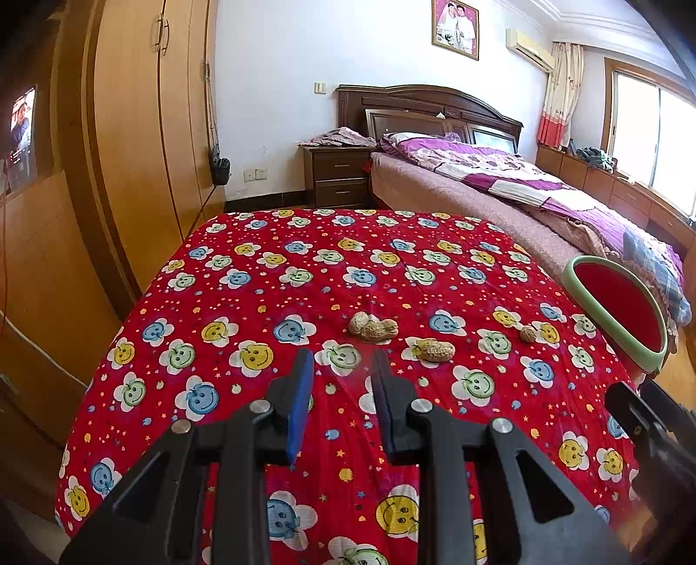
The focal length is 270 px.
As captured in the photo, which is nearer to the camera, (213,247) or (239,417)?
(239,417)

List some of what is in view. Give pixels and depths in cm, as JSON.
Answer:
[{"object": "counter", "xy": [226, 330], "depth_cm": 22.9}, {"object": "single shell", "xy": [433, 350], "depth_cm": 20.3}, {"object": "small round shell", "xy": [528, 334], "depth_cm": 21.3}]

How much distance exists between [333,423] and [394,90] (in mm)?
2264

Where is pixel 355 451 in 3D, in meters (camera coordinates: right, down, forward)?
(0.007, 0.104, 0.147)

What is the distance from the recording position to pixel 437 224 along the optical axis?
0.432m

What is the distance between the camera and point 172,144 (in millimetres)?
682

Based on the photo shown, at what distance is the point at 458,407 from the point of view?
170mm

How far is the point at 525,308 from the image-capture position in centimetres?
25.4

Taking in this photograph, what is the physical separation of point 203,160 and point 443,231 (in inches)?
50.60

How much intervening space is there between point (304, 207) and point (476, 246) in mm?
1801

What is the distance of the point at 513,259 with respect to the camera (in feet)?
1.132

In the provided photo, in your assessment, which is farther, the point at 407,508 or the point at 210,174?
the point at 210,174

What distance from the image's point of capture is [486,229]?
43.7cm

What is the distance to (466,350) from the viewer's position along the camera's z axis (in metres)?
0.214

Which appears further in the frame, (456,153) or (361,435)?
(456,153)

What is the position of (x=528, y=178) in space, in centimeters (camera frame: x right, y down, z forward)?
(122.0, -72.9, 136.4)

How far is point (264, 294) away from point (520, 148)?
11.001 ft

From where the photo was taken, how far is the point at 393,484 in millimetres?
128
